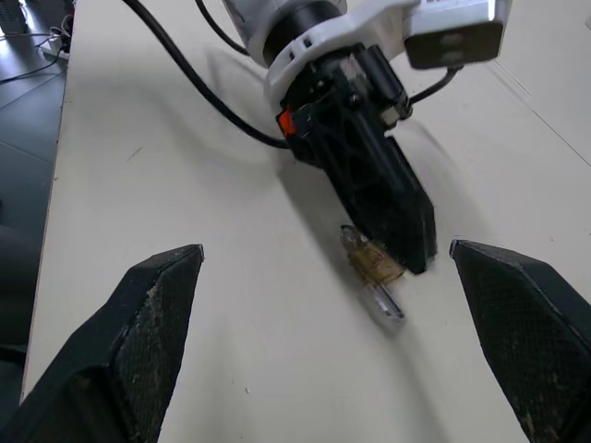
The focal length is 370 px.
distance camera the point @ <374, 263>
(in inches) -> 7.7
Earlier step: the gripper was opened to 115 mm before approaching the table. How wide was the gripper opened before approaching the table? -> The gripper was opened to 115 mm.
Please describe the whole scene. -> A white robot arm with a black gripper reaches down over a pale tabletop, close to a small amber and clear shiny object. Black cables run from the arm, and two dark gripper fingers frame the view from the lower corners. A dark floor shows past the left edge of the table.
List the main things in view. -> Robot arm, black grippers, cables, small amber-and-clear object, pale tabletop
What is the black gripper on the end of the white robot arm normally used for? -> It is normally used for grasping and moving objects.
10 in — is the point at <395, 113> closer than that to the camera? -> yes
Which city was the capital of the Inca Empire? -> Cusco
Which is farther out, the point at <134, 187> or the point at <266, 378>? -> point at <134, 187>
